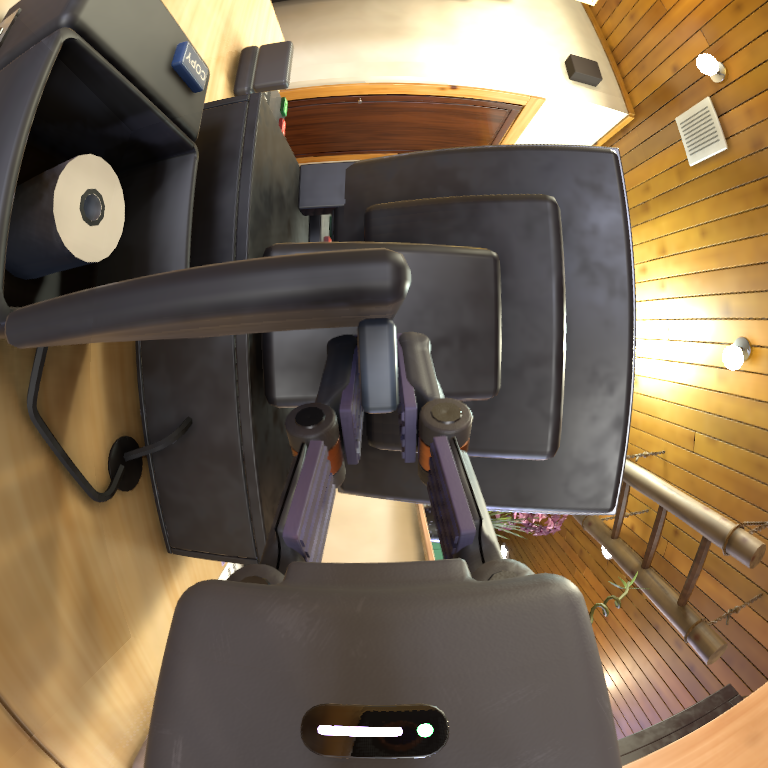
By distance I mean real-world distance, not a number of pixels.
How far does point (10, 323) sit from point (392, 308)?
0.356 feet

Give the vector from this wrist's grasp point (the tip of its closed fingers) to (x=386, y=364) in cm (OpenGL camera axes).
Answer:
(0.2, 0.5, 2.3)

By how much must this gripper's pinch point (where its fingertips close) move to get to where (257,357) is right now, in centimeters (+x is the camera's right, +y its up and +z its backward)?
(-9.6, 2.0, -14.1)

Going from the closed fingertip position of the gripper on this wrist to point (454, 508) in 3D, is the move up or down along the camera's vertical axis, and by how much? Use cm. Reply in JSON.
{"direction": "down", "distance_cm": 2.8}

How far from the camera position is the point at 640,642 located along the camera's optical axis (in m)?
1.756

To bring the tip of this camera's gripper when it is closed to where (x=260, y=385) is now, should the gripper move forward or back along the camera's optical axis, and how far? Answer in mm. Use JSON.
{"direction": "forward", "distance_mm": 148}

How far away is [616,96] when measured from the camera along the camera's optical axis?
60.57 inches

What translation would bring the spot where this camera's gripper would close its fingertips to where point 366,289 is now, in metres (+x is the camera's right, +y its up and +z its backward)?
(-0.002, 0.017, 0.069)

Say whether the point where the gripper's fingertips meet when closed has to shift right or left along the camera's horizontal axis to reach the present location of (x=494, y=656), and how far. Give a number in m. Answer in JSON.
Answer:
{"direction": "right", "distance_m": 0.017}

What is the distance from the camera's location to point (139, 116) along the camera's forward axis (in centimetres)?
13.1

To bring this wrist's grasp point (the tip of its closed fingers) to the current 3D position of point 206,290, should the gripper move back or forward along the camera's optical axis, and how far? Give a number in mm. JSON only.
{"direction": "back", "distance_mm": 70}

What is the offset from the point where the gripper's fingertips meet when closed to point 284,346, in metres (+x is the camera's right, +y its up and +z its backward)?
(-0.072, 0.027, -0.134)

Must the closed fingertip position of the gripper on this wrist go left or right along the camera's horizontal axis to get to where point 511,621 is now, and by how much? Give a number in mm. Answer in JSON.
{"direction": "right", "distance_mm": 20}

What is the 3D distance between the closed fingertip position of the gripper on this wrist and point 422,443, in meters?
0.038

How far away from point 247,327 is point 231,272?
5.8 cm

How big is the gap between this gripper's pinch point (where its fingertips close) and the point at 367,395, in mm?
22

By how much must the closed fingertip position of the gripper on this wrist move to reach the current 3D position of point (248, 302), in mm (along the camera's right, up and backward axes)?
(-25, 15, 68)

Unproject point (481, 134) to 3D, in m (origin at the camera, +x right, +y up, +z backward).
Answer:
(0.681, 1.742, -2.149)

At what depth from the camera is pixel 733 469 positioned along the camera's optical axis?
4.189ft
